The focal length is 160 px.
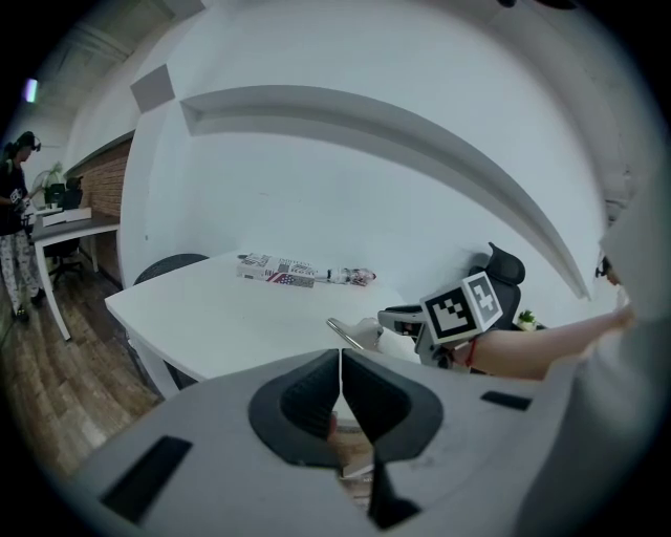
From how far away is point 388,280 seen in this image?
0.752m

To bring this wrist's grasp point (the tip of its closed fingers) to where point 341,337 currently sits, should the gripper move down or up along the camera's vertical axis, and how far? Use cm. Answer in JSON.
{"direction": "down", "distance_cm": 10.1}

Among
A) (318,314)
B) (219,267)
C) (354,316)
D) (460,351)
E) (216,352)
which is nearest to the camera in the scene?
(460,351)

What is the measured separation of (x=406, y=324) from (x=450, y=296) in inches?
4.00

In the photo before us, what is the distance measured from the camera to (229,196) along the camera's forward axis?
0.646 m

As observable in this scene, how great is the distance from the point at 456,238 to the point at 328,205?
65.6 cm

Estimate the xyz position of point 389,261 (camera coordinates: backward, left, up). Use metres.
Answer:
(-0.726, -0.247, 0.030)

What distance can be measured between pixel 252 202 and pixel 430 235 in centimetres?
85.7

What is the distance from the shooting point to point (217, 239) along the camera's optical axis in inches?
27.65

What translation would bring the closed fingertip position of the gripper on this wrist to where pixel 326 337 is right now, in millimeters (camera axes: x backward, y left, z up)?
(-214, 31, -96)

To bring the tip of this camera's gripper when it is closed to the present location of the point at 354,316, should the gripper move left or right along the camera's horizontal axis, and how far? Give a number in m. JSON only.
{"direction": "right", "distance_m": 0.042}

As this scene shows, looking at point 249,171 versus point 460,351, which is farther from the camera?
point 249,171

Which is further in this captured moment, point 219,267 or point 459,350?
point 219,267

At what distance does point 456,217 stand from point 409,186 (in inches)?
11.61

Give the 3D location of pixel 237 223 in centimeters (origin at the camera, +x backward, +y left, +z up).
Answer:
(-68.2, 48.6, 21.5)

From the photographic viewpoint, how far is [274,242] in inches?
27.85

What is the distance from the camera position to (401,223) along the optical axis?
67.6 cm

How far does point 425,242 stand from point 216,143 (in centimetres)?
117.2

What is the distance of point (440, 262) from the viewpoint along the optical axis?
723mm

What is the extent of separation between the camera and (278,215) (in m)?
0.673

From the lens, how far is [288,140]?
22.79 inches

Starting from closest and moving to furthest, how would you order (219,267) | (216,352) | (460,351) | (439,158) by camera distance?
1. (460,351)
2. (216,352)
3. (219,267)
4. (439,158)

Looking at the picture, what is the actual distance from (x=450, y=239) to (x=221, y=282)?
96.4 cm

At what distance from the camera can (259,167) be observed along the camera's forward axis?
2.008 feet

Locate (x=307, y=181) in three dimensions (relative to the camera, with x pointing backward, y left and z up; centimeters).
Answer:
(-63.3, 12.9, 37.5)

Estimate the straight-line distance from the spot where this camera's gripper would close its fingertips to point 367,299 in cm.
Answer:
47.7

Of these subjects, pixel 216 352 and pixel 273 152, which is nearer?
pixel 216 352
